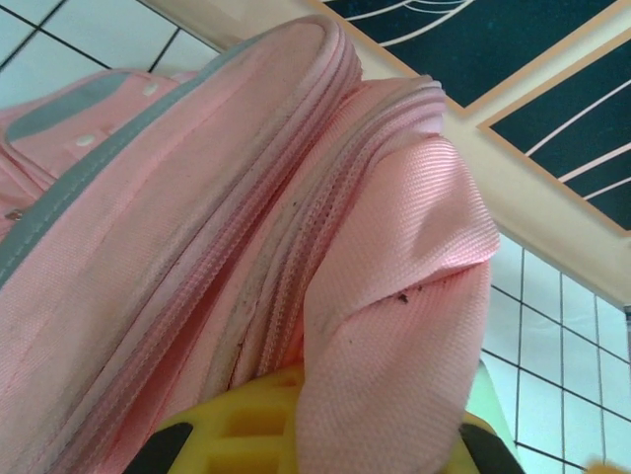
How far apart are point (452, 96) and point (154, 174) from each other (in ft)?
1.45

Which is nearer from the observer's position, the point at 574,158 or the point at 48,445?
the point at 48,445

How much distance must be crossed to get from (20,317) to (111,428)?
4.0 cm

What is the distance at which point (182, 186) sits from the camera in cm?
10.5

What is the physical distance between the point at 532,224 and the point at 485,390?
11.42 inches

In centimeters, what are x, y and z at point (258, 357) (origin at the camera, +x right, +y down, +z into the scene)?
(-1.2, 2.7, 8.8)

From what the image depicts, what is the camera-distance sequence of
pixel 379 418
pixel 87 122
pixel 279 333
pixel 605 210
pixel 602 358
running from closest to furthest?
pixel 379 418 < pixel 279 333 < pixel 87 122 < pixel 605 210 < pixel 602 358

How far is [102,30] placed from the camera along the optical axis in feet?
1.32

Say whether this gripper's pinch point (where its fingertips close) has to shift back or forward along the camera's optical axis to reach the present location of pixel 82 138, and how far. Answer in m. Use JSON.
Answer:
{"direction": "forward", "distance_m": 0.264}

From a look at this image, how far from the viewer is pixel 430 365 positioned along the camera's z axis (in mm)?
66

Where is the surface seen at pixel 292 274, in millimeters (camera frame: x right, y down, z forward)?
(-5, 8, 88)

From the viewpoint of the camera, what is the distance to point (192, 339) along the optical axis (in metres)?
0.10

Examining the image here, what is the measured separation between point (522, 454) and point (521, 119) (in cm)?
43.4

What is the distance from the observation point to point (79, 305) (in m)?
0.10

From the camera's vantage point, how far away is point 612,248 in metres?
0.64

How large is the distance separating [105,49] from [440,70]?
0.36 meters

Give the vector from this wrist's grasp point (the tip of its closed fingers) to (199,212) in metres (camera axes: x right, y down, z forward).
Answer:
(-0.030, -0.041, 0.004)

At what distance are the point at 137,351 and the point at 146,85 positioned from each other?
381mm

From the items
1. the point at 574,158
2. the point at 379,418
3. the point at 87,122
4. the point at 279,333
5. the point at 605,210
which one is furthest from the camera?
the point at 605,210

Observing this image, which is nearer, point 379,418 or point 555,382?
point 379,418

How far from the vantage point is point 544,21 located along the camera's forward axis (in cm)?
36.8

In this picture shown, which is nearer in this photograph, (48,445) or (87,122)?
(48,445)

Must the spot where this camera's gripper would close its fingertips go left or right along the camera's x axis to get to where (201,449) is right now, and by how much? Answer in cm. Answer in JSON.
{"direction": "left", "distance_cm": 1.8}

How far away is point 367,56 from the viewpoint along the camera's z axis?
45.0 centimetres

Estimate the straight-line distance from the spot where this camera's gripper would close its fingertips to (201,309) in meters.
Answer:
0.04

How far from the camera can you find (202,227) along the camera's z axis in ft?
0.32

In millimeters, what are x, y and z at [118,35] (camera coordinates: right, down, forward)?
(-207, -217, 411)
